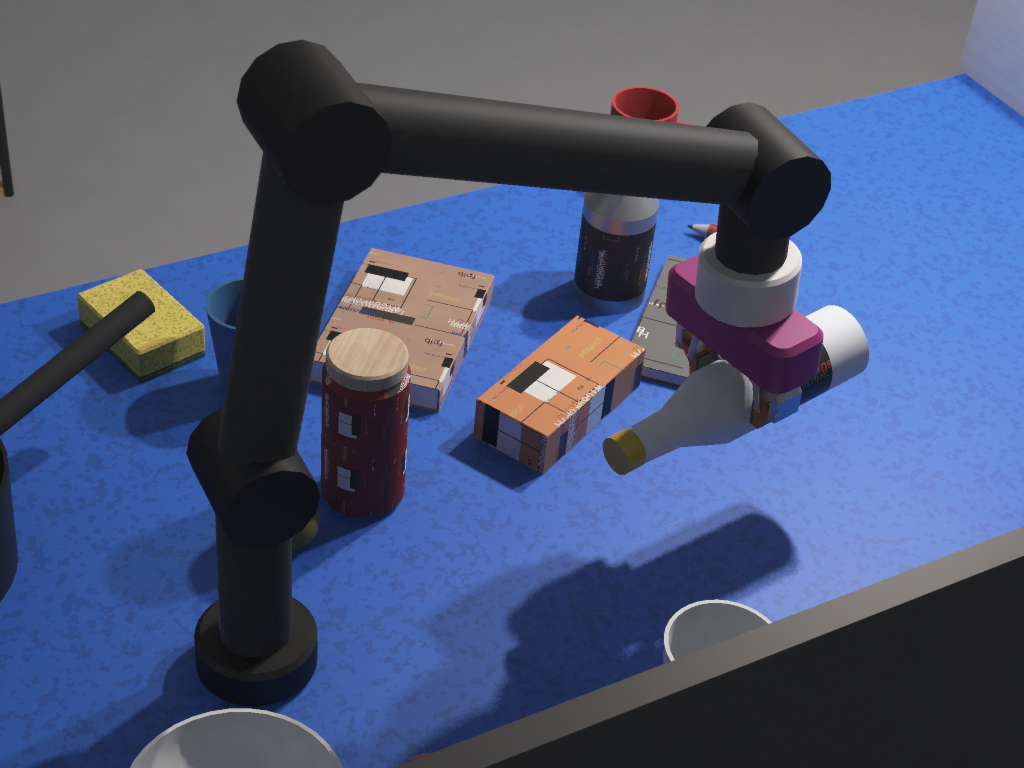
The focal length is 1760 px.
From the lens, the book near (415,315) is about 5.2 ft away.
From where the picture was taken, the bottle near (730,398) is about 4.3 ft away.
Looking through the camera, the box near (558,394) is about 4.8 ft away.
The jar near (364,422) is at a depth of 4.4 ft.
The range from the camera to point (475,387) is 5.1 ft.
